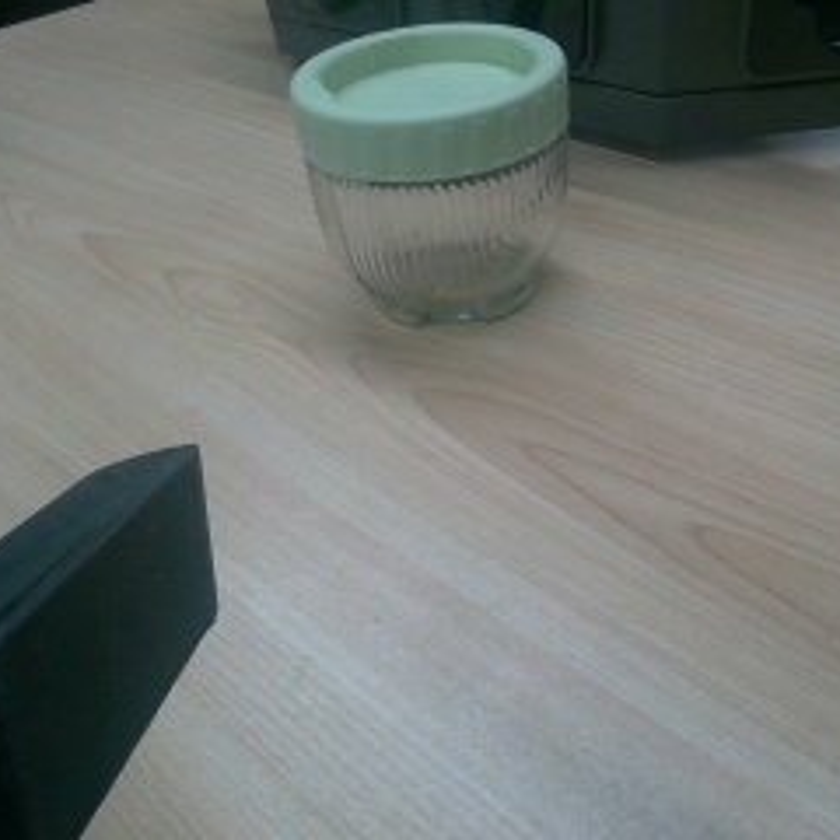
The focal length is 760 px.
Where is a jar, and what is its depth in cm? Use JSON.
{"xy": [404, 134], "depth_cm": 19.0}
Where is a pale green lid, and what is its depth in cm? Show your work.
Location: (446, 117)
Edge pixels: (295, 103), (565, 103)
Size in pixels = 565 - 295 = 270 px
Physical size ≈ 7.2 cm
Distance from the camera = focal length * physical size / size in pixels = 760 * 7.2 / 270 = 20.3 cm
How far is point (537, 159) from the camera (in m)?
0.21
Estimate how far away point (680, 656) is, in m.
0.16
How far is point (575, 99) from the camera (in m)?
0.32
